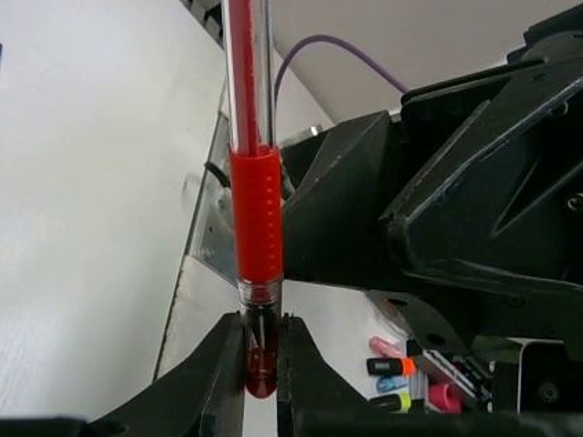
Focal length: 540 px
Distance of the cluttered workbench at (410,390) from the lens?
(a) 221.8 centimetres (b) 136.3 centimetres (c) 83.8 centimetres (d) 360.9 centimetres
c
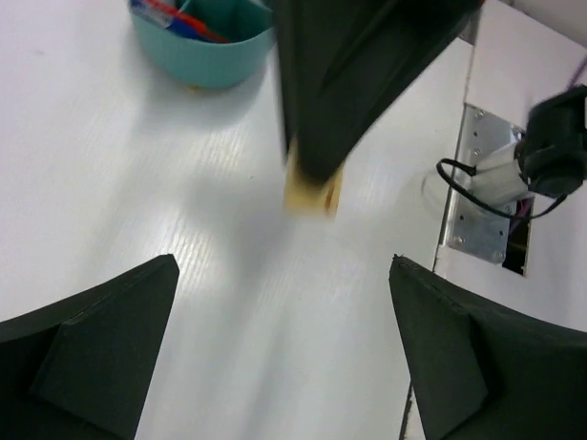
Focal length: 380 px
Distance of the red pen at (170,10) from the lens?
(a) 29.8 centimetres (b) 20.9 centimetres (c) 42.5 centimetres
a
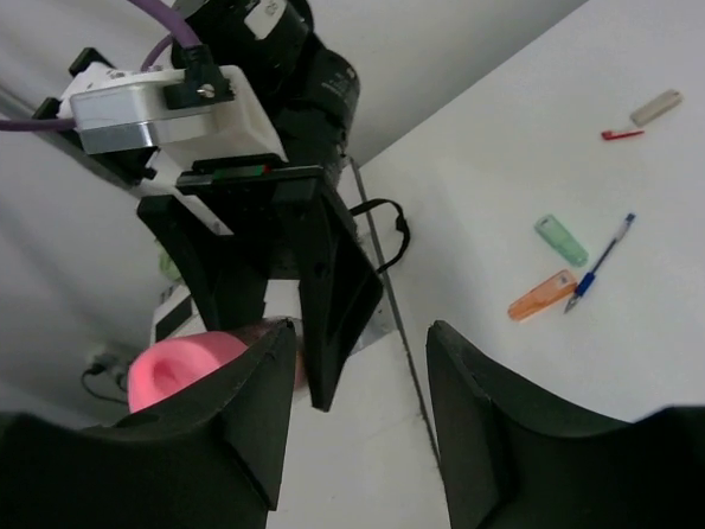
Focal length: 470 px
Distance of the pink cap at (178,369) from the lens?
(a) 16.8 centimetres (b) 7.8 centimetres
a
